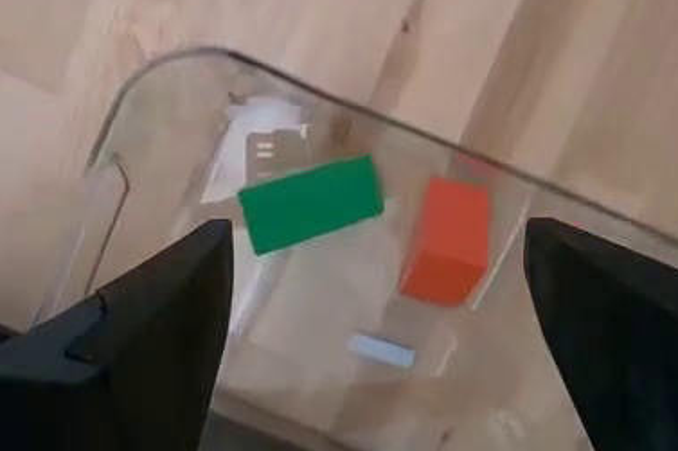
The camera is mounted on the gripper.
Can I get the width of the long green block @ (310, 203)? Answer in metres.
0.031 m
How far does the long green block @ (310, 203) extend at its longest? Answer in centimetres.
6.7 cm
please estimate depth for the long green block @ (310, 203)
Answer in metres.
0.264 m
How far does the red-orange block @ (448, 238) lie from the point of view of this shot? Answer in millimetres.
253 mm
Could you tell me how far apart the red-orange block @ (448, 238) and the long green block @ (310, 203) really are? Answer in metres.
0.063 m
